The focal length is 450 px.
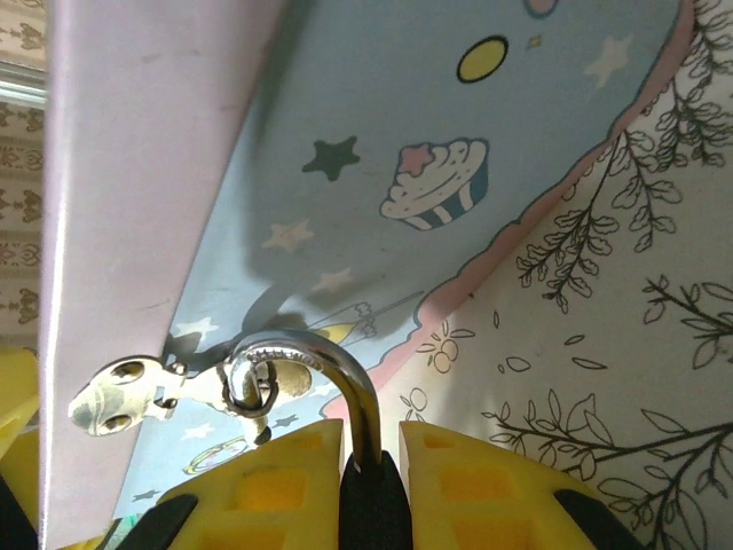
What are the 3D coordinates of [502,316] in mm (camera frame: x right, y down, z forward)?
(26, 8, 89)

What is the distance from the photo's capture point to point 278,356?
0.257ft

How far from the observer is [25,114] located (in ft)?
2.121

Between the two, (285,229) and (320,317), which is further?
(320,317)

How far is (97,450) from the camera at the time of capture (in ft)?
0.282

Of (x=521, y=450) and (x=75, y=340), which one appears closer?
(x=75, y=340)

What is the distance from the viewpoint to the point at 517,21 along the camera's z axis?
0.168 feet

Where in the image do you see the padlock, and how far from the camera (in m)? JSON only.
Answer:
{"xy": [368, 493], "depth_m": 0.078}

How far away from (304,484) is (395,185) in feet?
0.156

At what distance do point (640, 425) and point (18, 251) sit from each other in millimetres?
741

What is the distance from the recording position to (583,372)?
7.6 cm

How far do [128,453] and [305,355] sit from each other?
47 mm

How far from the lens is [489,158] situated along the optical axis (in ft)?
0.218

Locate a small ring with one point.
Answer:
(254, 398)

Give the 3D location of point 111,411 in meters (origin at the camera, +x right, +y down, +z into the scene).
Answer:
(-0.044, 0.023, 0.075)

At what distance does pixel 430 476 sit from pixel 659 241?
0.050m

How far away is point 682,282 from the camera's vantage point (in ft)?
0.210

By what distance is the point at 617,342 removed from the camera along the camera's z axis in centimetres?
7.1
